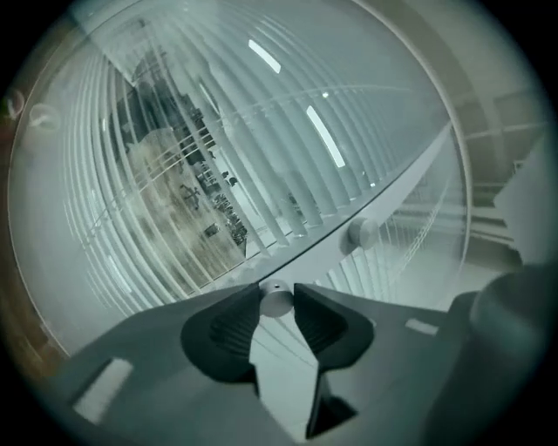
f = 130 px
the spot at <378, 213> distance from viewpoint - 5.0 in
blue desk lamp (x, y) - Blue desk lamp not found
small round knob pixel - <275, 304>
